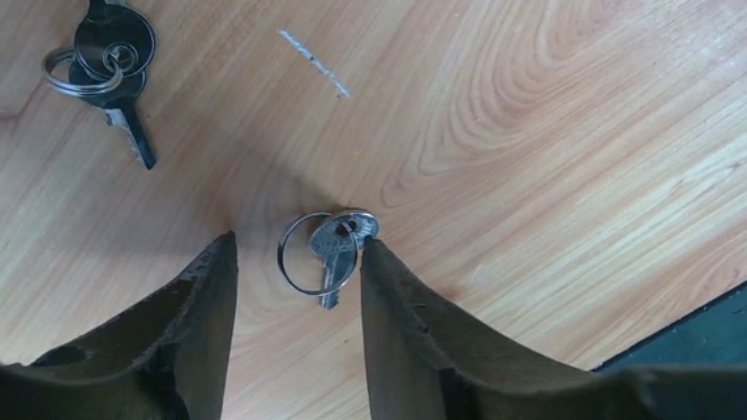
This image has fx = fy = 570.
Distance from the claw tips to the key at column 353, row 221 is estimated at 1.7 centimetres.
